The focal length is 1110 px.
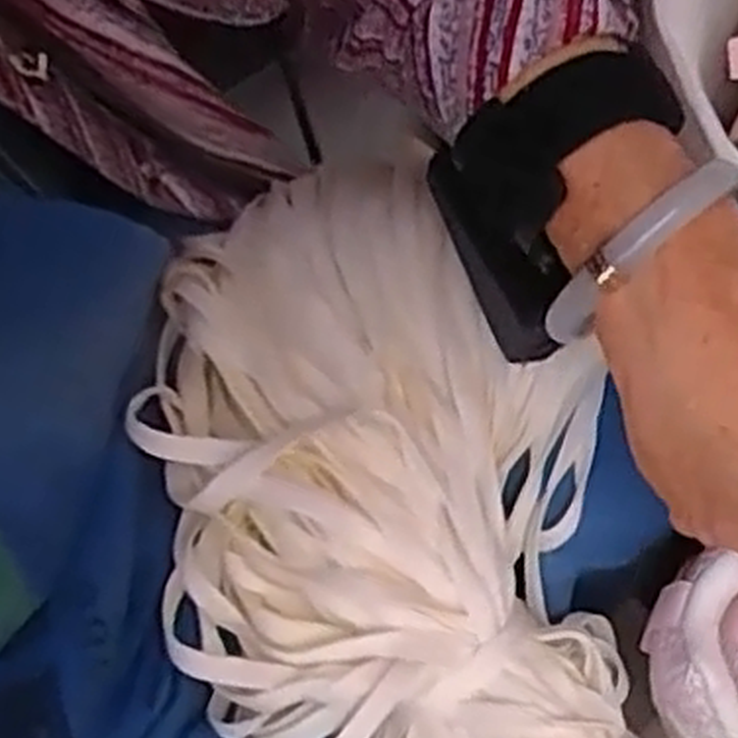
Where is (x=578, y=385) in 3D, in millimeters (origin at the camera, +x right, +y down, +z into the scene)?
(70, 6, 363)

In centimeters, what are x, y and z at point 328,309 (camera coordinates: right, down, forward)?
(-1.3, -2.0, 38.3)

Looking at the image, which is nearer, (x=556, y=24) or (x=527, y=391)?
(x=556, y=24)

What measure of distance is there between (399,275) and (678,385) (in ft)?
0.433

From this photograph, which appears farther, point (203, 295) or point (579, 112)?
point (203, 295)

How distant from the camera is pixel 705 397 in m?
0.278

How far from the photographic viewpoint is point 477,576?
1.106ft

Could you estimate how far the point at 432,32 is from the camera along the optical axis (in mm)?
297

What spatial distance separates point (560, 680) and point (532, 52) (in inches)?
7.38

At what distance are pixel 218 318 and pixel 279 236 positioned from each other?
5.0cm

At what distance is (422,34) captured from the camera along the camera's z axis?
300 mm

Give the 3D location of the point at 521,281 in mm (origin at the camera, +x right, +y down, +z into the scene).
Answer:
(46, -26, 328)

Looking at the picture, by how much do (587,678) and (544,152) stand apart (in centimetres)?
16.7

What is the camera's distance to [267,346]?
1.210 ft

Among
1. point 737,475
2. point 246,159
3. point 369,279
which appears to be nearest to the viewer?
point 737,475

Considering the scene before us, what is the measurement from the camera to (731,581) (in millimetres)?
326

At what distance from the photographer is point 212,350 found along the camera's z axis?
14.33 inches

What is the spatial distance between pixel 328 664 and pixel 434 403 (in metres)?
0.089

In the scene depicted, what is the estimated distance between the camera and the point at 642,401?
28.7cm

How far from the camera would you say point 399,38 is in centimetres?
30.9

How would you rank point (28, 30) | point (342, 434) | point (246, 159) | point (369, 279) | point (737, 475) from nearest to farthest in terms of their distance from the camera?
point (737, 475) → point (28, 30) → point (342, 434) → point (369, 279) → point (246, 159)

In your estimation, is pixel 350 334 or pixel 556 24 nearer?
pixel 556 24
